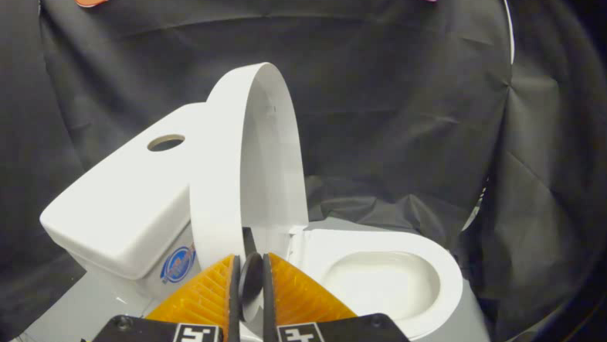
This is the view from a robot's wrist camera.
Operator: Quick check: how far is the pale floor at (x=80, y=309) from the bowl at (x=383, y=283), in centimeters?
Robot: ~114.4 cm
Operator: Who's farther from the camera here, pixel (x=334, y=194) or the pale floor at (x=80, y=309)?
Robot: pixel (x=334, y=194)
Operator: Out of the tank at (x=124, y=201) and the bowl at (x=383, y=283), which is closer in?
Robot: the tank
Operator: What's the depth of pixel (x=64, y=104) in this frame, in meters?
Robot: ~0.638 m
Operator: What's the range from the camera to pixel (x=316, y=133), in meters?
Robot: ~1.013 m
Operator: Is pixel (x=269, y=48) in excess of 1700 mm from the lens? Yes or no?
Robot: no
